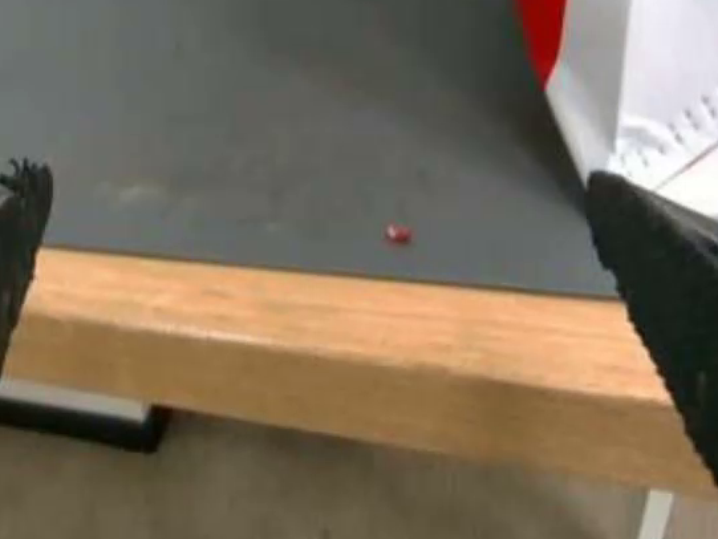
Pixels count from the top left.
Q: what is distance of the surface at (596, 517) to the camera
A: 117.7 centimeters
Q: what is distance of the surface at (542, 486) to the camera
A: 120.8 centimeters
Q: what is distance of the surface at (299, 340) to the camera
A: 21.7 centimeters
Q: what is distance of the surface at (129, 262) to the camera
A: 23.6 centimeters
Q: what is distance of the surface at (317, 377) to the camera
A: 22.0 centimeters
Q: what is distance of the surface at (434, 284) to the camera
A: 23.2 centimeters
Q: Calculate the distance from the surface at (293, 134) to the surface at (596, 517).
A: 103.6 centimeters
Q: Distance, the surface at (542, 486) to the surface at (299, 340)?
A: 107.8 centimeters
